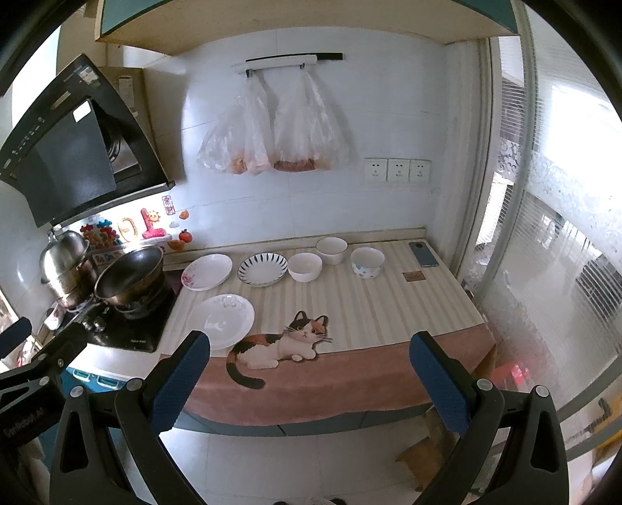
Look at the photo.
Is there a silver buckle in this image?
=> no
Find the distance between the point at (334, 220) and the large plate near (220, 321). Reply in plain English.
=> In the real scene, the point at (334, 220) and the large plate near (220, 321) are separated by 21.5 inches, point to point.
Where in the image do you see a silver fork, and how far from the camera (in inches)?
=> This image doesn't seem to have a silver fork in it.
